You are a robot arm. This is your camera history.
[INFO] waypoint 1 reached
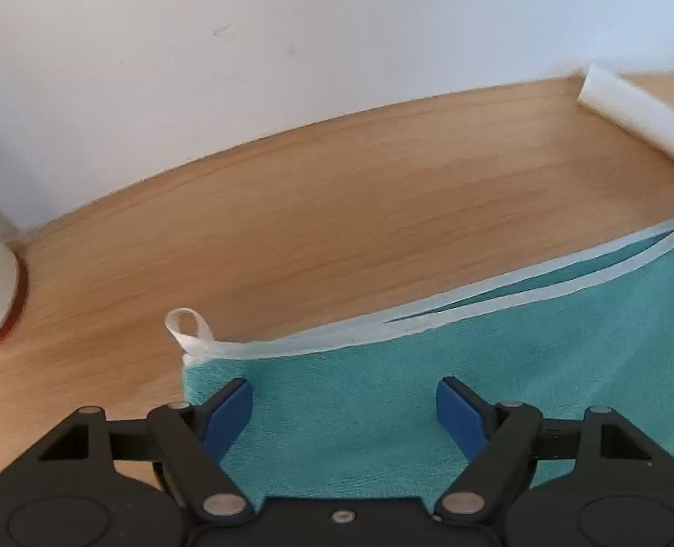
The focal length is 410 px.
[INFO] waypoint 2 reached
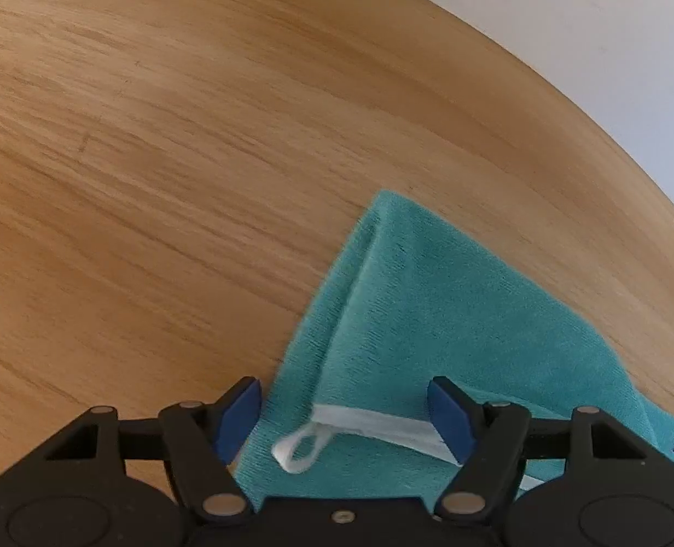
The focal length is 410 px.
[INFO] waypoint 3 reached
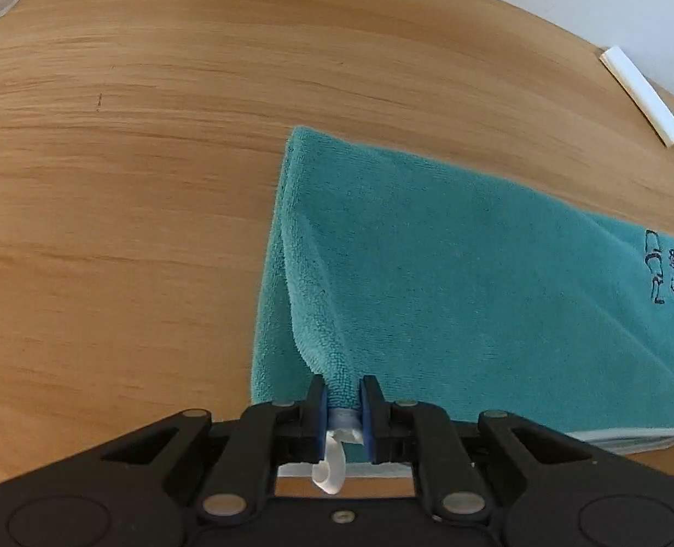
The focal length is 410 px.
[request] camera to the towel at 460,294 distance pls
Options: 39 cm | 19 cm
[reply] 19 cm
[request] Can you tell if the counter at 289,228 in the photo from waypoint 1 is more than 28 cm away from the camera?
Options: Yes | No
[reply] No
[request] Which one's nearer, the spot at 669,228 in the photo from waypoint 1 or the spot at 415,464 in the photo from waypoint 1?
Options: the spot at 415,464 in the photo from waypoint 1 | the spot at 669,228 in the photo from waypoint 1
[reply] the spot at 415,464 in the photo from waypoint 1
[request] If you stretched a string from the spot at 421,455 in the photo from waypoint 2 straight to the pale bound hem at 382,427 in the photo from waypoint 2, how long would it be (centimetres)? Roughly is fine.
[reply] 3 cm
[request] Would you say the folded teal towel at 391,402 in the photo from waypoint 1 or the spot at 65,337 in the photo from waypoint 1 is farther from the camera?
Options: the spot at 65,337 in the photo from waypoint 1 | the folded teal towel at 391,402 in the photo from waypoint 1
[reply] the spot at 65,337 in the photo from waypoint 1
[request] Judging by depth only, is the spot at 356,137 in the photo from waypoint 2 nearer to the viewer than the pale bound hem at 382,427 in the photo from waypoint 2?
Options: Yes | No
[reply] No
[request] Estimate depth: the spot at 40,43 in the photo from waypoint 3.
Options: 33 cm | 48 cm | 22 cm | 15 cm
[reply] 22 cm
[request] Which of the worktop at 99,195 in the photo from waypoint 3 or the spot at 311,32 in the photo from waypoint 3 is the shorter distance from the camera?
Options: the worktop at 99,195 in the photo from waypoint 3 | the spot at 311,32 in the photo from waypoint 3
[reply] the worktop at 99,195 in the photo from waypoint 3
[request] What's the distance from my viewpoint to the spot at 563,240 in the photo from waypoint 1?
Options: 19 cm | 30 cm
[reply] 19 cm
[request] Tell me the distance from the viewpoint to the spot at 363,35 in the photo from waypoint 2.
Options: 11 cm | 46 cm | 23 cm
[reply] 23 cm
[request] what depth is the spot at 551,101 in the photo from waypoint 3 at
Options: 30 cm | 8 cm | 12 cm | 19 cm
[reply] 30 cm
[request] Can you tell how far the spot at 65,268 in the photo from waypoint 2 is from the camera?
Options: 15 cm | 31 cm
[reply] 15 cm
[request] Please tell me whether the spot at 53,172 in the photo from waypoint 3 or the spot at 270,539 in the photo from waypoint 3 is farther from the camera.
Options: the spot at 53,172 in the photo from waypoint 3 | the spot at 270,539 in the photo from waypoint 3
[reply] the spot at 53,172 in the photo from waypoint 3
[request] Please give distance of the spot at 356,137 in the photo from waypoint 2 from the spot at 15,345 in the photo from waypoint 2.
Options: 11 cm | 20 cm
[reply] 20 cm
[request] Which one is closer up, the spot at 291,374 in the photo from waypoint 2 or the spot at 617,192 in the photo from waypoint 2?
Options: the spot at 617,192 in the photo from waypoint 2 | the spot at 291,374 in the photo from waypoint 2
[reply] the spot at 291,374 in the photo from waypoint 2
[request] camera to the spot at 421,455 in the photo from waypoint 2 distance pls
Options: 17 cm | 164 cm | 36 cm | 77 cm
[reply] 17 cm
